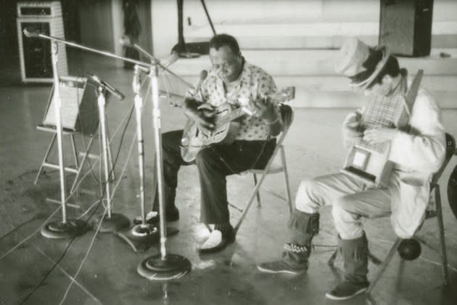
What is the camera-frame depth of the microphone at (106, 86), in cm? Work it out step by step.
Edges: (87, 74), (124, 98)
Real size across the line of sight ≈ 27.8 cm
Size in the image = sqrt((124 - 87)^2 + (98 - 74)^2) = 44 px
Focal length ≈ 540 px
Depth = focal length * real size / size in the image = 540 * 27.8 / 44 = 341.2 cm
